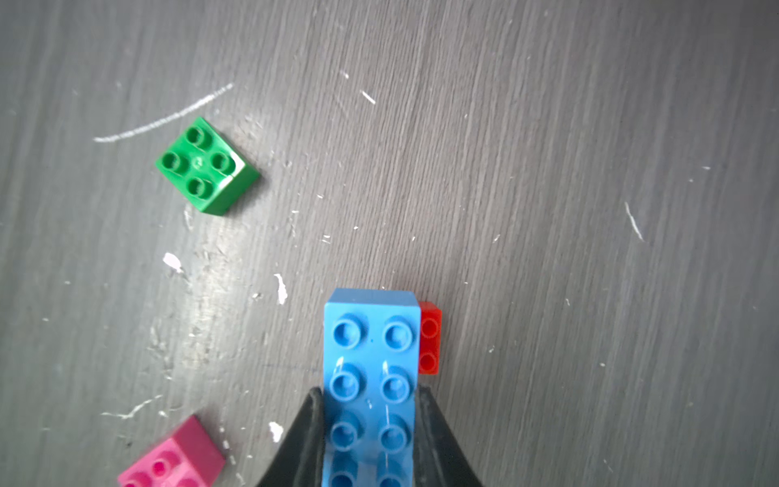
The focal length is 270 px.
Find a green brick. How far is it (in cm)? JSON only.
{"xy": [201, 164], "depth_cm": 13.2}
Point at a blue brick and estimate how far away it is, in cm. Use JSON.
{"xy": [371, 320], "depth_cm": 8.8}
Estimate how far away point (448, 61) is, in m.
0.16
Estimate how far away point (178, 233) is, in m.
0.15
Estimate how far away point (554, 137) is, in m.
0.16
